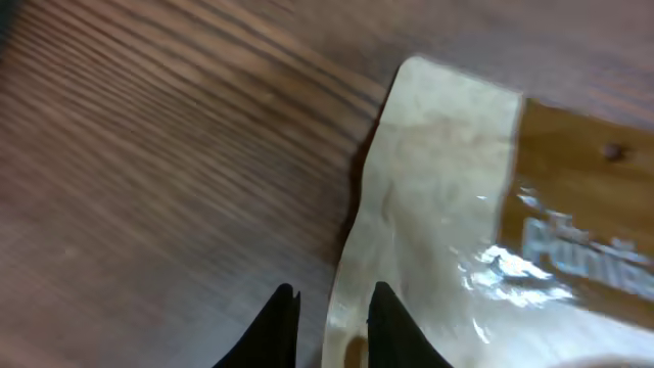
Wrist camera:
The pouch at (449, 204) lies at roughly 104 mm from the camera.
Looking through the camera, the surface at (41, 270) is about 138 mm away.
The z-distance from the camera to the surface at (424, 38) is 118 mm.
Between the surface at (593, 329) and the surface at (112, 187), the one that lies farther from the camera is the surface at (112, 187).
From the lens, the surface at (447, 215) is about 104 mm away.
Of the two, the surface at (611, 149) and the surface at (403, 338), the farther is the surface at (611, 149).
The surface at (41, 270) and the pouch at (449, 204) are 165 mm apart.
